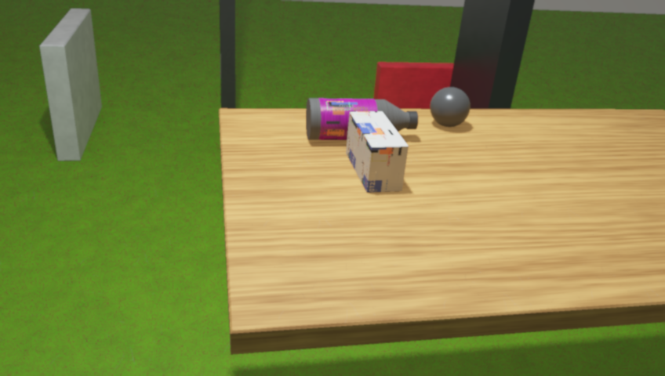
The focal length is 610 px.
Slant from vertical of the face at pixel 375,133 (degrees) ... 90
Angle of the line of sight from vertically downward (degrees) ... 62
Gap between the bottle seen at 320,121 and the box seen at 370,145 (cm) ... 2.2
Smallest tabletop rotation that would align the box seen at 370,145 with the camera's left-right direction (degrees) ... 78
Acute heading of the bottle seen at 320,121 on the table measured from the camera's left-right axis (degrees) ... 9
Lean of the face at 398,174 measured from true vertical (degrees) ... 0
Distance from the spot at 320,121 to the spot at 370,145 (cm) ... 14.9
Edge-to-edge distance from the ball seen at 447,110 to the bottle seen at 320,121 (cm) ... 5.2
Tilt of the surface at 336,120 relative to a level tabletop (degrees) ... 70
